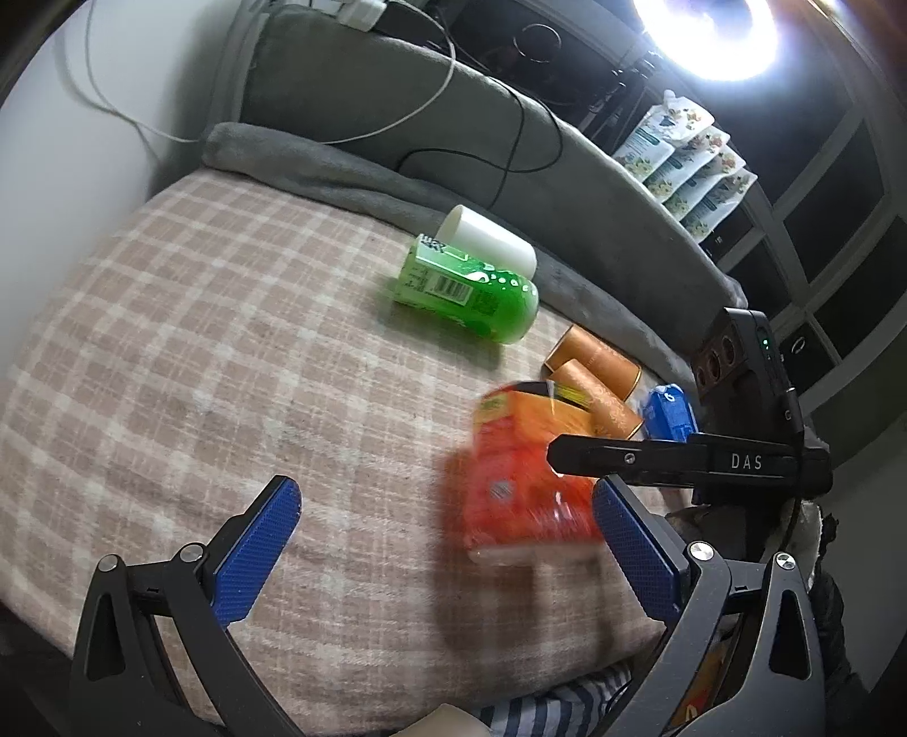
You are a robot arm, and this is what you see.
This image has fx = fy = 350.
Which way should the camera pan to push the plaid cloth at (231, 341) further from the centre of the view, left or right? Right
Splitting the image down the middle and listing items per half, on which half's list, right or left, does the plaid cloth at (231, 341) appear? Left
